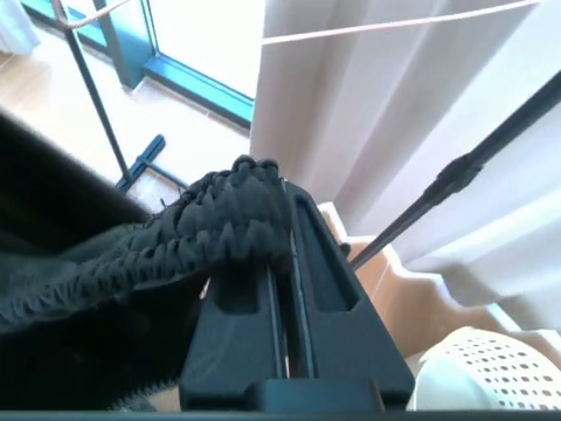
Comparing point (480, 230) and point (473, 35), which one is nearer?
point (473, 35)

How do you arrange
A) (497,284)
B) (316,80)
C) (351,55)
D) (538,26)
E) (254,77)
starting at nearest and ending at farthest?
(538,26) < (351,55) < (316,80) < (497,284) < (254,77)

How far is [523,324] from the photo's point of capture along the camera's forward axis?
1.187m

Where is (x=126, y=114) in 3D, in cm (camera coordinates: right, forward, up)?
(-57.1, 134.0, 35.9)

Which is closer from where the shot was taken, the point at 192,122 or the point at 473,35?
the point at 473,35

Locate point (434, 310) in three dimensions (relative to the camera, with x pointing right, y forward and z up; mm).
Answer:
(469, 1205, -308)

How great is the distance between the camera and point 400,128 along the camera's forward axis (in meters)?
0.811

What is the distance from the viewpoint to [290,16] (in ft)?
2.281

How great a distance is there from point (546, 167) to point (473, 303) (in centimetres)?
59.8

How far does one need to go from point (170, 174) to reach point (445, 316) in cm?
98.9

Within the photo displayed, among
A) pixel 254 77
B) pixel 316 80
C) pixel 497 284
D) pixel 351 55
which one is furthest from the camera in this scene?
pixel 254 77

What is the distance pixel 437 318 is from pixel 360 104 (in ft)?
2.434

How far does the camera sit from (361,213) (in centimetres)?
109.2

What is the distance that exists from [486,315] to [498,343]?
0.366 m

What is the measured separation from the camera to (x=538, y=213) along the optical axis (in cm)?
77.7

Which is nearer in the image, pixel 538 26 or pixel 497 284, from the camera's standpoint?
pixel 538 26

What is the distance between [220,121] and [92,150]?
46.9 centimetres

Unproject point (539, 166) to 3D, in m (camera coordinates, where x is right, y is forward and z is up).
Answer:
(0.455, 0.707, 0.078)

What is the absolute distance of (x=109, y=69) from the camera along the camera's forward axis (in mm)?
1412

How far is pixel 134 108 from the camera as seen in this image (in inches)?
53.34

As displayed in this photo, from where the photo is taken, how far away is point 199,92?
1.357 m

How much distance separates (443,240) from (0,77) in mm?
1646

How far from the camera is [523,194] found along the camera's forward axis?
30.01 inches
